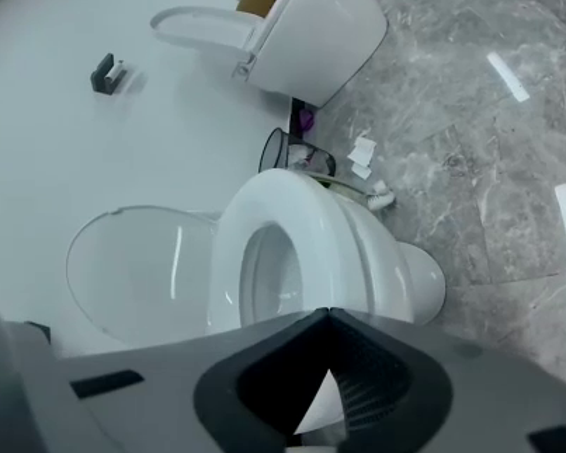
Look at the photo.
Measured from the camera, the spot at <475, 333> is three hundred nine millimetres away.
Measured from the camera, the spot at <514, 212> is two hundred sixty-four millimetres away.
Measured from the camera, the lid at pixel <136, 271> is five hundred twenty-seven millimetres away.
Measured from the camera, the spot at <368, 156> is six hundred eighty millimetres away.
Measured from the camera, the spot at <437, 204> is four hundred thirty-four millimetres away.
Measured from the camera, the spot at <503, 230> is two hundred eighty-four millimetres away.
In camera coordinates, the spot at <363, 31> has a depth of six hundred forty-four millimetres.
